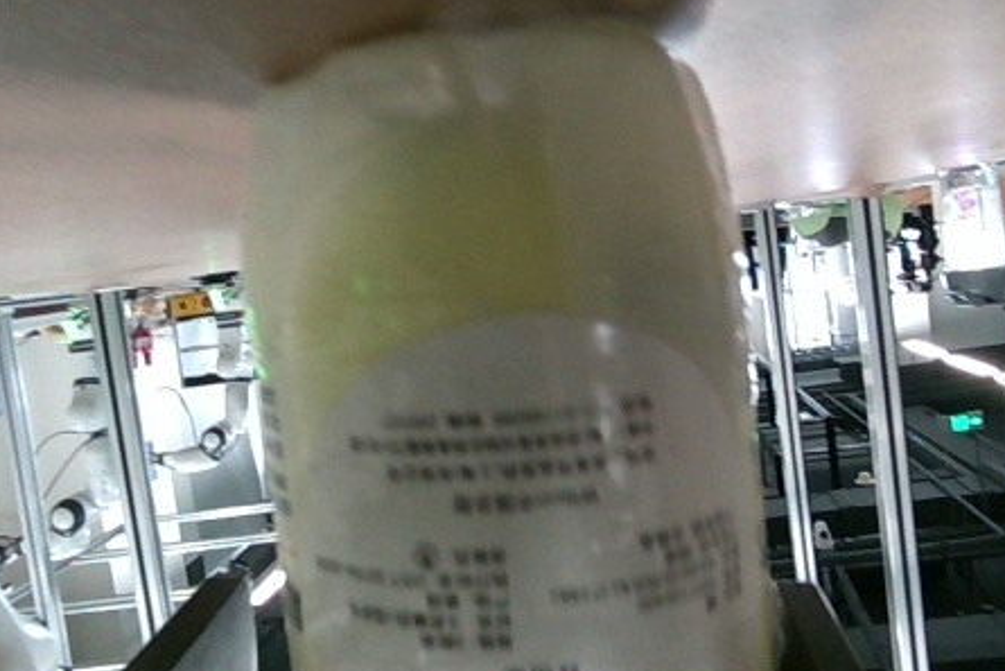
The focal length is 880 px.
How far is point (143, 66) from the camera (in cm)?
10.1
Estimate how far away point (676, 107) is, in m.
0.105
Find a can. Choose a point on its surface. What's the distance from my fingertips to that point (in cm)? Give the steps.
Where the fingertips would meet: pixel (512, 630), depth ≈ 16.4 cm
Can: pixel (518, 428), depth ≈ 9.7 cm
Forward = object depth − fingertip depth = 9.7 − 16.4 = -6.7 cm
Right of the fingertips ≈ 0.5 cm
Down from the fingertips ≈ -4.8 cm
Total distance = √(forward² + right² + down²) = √((-6.7)² + 0.5² + (-4.8)²) = 8.3 cm
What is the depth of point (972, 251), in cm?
120.0
